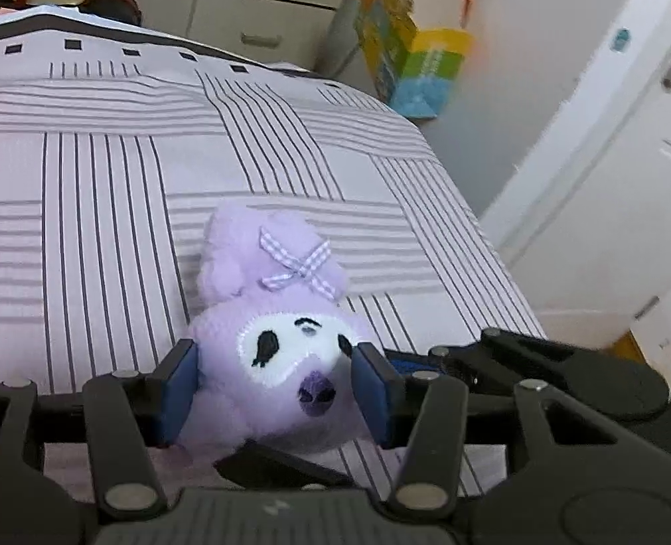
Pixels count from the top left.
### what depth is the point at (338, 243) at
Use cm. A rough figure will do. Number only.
32

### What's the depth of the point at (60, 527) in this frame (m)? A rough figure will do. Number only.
0.05

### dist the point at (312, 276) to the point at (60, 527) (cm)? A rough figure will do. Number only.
14

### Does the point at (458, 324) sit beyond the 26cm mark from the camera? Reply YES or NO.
YES

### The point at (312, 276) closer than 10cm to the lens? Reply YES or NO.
NO

